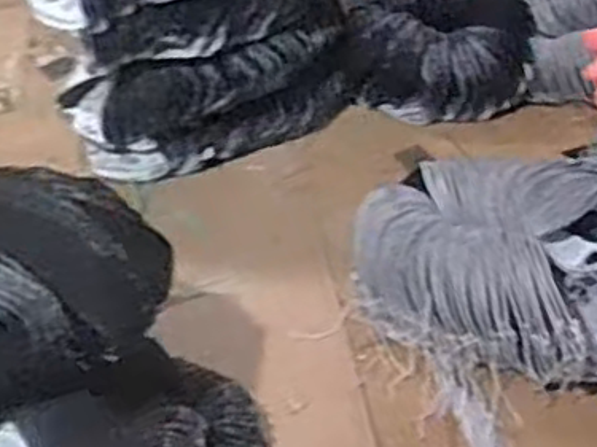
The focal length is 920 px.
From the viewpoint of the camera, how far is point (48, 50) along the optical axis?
2067 mm

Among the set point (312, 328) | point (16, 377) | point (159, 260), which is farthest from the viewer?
point (312, 328)

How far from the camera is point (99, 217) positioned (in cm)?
124.5

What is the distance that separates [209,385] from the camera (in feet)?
4.30

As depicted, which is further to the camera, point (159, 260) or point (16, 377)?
point (159, 260)

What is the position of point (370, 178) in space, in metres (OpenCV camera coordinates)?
(0.140, -0.085, 1.796)

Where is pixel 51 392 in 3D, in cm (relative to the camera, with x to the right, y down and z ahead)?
(-26.9, 19.0, 117.9)

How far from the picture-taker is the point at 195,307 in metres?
1.54

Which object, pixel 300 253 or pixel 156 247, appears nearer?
pixel 156 247

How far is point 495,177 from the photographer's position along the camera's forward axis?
1523 millimetres

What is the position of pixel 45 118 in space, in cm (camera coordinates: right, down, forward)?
(-47.4, -21.0, 196.5)

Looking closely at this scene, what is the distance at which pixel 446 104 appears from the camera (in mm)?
1803

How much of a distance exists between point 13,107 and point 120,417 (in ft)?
3.21

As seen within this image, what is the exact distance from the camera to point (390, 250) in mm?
1414

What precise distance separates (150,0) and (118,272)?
1.819 feet

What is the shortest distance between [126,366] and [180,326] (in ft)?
1.01

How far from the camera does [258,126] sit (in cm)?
176.3

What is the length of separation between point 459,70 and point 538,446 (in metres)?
0.76

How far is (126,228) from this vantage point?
1.27 meters

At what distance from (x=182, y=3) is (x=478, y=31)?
1.769ft

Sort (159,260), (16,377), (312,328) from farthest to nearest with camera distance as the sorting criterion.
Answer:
(312,328), (159,260), (16,377)

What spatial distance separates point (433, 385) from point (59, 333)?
528 millimetres

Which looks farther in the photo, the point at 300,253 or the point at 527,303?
the point at 300,253
